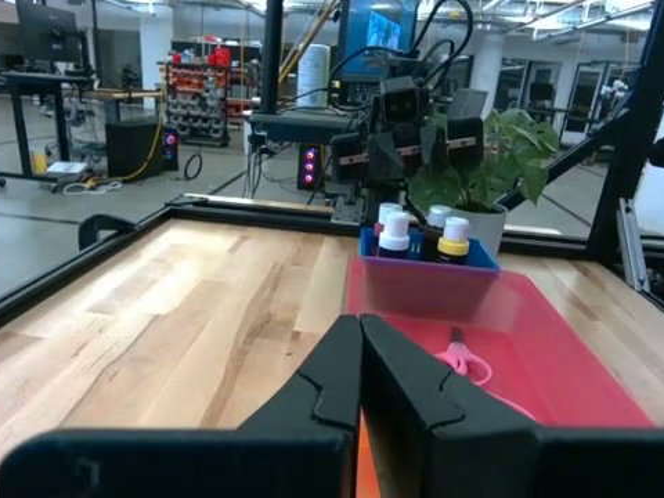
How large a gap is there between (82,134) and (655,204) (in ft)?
18.349

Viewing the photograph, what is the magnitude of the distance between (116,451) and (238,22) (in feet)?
17.741

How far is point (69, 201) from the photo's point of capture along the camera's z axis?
3713 millimetres

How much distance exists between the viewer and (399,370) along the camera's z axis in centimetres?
7.6

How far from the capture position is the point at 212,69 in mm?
4859

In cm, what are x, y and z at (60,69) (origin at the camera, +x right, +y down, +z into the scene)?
(-238.1, -156.8, 382.9)

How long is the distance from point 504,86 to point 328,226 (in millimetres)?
4186

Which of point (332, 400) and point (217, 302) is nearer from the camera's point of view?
point (332, 400)

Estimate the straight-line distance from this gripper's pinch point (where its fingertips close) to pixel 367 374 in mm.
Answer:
22

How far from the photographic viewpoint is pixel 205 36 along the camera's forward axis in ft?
15.708

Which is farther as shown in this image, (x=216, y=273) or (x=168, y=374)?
(x=216, y=273)

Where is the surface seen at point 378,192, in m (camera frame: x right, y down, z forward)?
(0.074, -0.090, 0.727)

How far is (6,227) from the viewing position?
306.4cm

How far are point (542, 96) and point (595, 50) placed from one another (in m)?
0.576

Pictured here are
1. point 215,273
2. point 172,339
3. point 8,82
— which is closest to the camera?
point 172,339

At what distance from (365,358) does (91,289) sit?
50.4 cm

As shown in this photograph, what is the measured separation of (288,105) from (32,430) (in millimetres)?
1232

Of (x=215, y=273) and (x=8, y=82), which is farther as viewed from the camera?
(x=8, y=82)

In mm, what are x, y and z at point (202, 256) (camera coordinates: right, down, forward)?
(-181, 11, 622)

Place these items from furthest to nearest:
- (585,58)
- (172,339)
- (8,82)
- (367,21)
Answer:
(585,58), (8,82), (367,21), (172,339)

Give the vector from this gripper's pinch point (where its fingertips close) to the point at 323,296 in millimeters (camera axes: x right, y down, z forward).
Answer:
(-18, 37, 430)

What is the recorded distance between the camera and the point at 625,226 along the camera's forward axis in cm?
69.0

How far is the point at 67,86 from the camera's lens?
163.70 inches

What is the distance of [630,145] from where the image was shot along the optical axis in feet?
2.243

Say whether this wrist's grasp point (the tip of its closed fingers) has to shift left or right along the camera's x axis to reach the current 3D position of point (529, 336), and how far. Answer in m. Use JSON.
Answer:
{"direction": "right", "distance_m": 0.189}

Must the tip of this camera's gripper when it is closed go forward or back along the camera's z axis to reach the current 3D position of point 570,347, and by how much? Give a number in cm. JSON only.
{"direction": "forward", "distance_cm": 25.3}

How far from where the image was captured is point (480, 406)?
0.064 m
